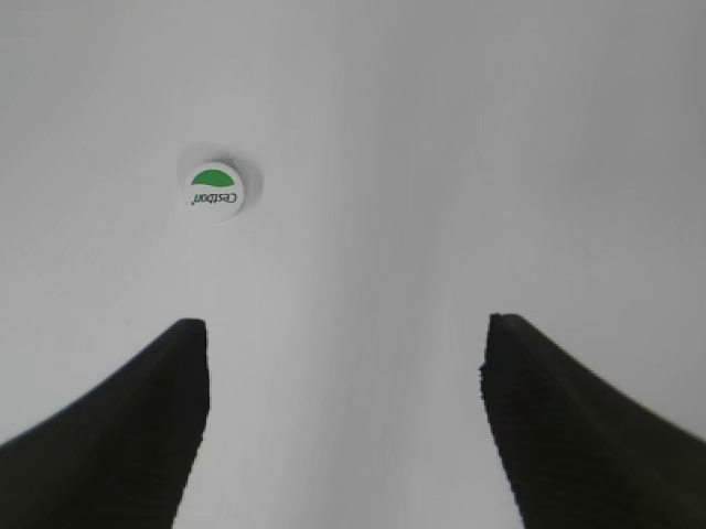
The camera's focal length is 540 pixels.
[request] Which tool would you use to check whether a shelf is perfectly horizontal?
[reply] A spirit level
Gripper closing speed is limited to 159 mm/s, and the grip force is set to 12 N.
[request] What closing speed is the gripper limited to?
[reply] 159 mm/s
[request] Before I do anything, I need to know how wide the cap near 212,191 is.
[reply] around 3.0 cm
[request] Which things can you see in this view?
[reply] I can see a small round bottle cap, a plain pale surface and two dark gripper fingers.
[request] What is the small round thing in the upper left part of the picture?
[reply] It is a white bottle cap with a green mark and some lettering on it.
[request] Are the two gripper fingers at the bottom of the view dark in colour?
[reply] Yes, both fingers are black.
